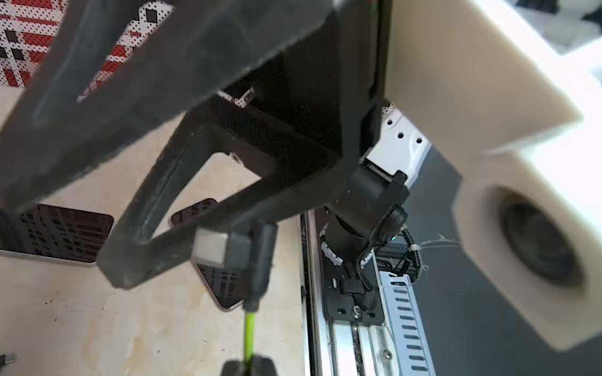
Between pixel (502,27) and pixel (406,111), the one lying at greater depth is pixel (406,111).
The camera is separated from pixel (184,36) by 2.6in.
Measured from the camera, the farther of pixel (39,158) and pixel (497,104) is pixel (497,104).
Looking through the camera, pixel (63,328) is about 14.2in away.
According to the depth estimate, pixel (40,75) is 2.8in from the camera.
